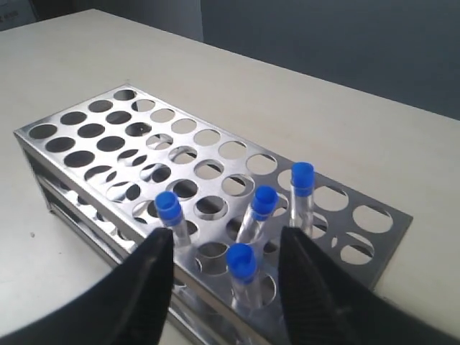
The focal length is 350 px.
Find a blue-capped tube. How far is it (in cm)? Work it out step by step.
Pixel: (302, 172)
Edge pixels: (290, 199), (312, 199)
Apparent span = 312 - 290 = 22 px
Actual span ≈ 1.1 cm
Distance from the camera = focal length · actual span / apparent span = 350 · 1.1 / 22 = 17.5 cm
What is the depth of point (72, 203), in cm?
27.2
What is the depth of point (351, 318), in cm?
6.8
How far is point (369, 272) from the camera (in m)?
0.171
